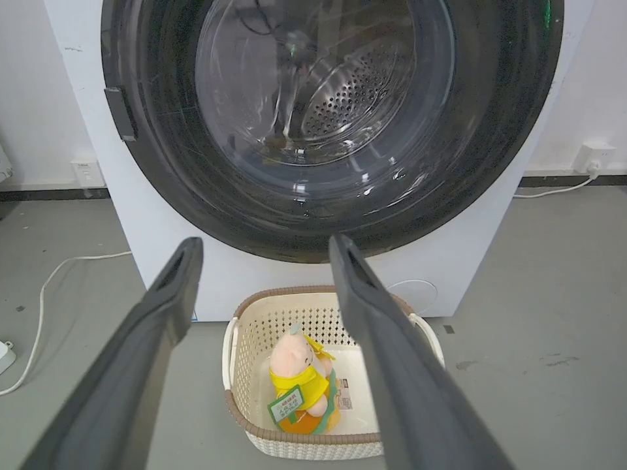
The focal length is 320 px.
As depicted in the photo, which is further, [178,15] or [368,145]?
[368,145]

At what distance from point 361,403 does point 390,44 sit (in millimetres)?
550

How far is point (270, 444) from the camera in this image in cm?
41.7

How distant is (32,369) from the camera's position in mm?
565

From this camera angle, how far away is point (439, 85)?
408 mm

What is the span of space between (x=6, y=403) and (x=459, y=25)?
0.921 m

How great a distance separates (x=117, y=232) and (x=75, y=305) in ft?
0.917

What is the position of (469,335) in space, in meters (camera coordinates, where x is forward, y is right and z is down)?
(0.696, 0.319, 0.207)

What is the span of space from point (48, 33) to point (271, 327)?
3.113ft

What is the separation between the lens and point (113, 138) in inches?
14.98

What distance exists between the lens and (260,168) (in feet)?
1.533

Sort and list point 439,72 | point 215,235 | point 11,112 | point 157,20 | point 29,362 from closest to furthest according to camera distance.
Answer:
point 157,20 < point 439,72 < point 215,235 < point 29,362 < point 11,112

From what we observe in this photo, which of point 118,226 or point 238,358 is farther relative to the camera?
point 118,226

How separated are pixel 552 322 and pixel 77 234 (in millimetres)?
1267

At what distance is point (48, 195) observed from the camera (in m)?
1.028

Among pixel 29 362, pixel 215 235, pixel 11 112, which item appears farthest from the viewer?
pixel 11 112

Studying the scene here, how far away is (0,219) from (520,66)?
1.449 metres

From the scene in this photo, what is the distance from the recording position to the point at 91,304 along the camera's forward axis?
0.696m

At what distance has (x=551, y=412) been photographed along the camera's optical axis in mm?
581

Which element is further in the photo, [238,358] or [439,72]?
[238,358]

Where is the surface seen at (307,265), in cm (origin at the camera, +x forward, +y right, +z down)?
(55.5, -1.3, 5.4)

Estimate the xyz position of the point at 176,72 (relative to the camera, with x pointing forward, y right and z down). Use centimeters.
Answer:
(34.9, -16.1, -19.1)

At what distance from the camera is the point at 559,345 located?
27.06 inches
